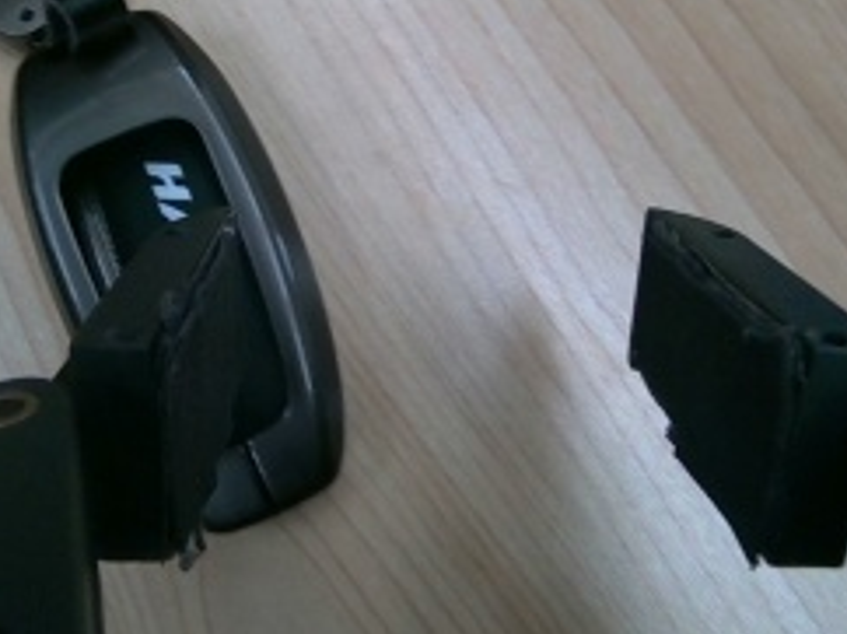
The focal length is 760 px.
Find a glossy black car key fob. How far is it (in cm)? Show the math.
Location: (141, 148)
Endpoints: (41, 233), (251, 130)
Span in pixels = sqrt((251 - 41)^2 + (233 - 130)^2) = 234 px
Physical span: about 3.9 cm
Distance = focal length * physical span / span in pixels = 760 * 3.9 / 234 = 12.7 cm
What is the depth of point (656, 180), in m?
0.144
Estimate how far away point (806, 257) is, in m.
0.140
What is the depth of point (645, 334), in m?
0.097
